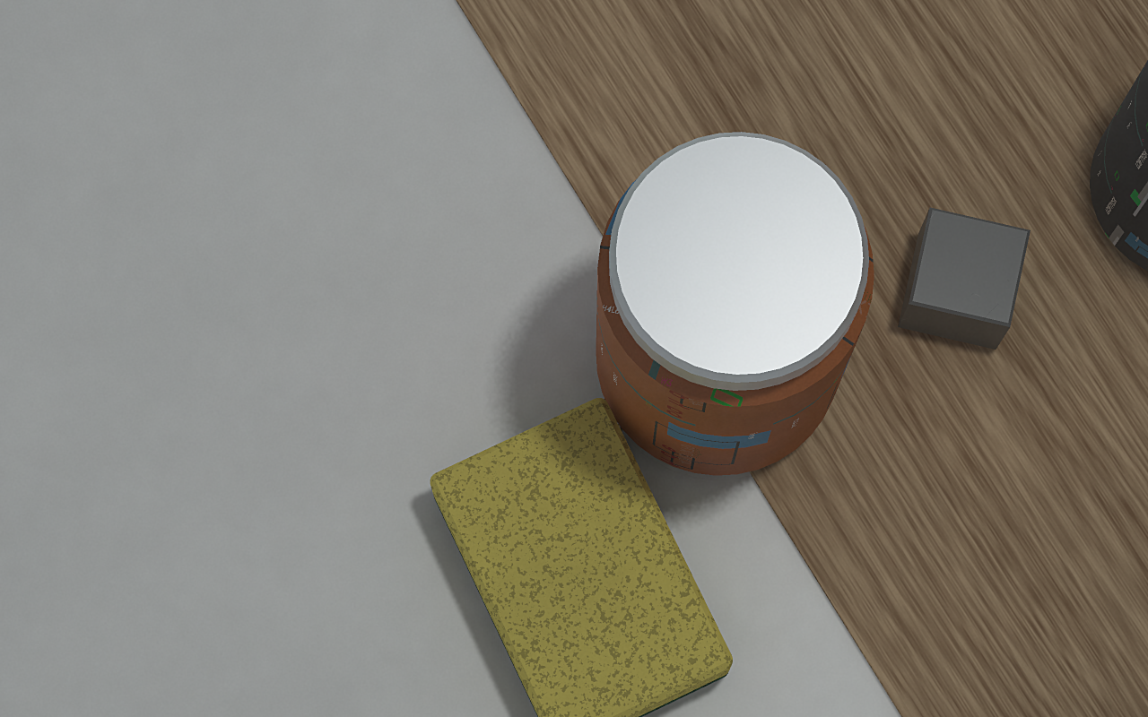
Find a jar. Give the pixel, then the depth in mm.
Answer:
[729, 301], 814 mm

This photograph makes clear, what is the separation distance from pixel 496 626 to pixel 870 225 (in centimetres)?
19.3

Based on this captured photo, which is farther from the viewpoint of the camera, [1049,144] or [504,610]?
[1049,144]

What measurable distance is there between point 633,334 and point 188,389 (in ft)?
0.659

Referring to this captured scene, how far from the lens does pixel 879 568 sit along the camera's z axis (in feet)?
3.066

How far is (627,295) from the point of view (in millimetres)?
814

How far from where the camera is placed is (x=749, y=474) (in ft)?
3.099

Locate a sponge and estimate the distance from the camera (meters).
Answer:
(581, 570), 0.909 meters

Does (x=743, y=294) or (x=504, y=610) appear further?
(x=504, y=610)

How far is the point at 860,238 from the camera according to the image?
818 millimetres

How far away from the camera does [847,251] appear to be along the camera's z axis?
2.681 feet

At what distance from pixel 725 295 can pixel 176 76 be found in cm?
26.1

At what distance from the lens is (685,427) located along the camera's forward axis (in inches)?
34.26

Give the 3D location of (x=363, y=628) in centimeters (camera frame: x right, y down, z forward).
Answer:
(-7.1, 9.2, 93.3)

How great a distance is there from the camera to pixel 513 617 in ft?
2.971

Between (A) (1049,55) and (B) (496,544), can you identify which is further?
(A) (1049,55)

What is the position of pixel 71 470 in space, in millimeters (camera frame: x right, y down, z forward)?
(-172, 39, 946)

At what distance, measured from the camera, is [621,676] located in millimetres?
901

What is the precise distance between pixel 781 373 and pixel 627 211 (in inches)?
2.63
